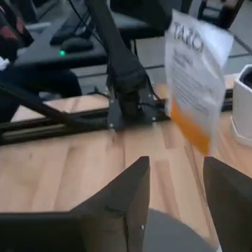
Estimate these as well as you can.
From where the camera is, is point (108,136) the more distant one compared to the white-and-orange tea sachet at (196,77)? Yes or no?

Yes.

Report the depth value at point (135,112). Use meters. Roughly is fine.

About 0.57 meters.

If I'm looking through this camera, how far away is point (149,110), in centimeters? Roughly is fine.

About 58 centimeters.

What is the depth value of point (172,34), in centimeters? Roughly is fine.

About 15 centimeters.

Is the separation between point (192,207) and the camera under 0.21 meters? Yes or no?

No.

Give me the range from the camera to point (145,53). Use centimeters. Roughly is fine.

About 303 centimeters.

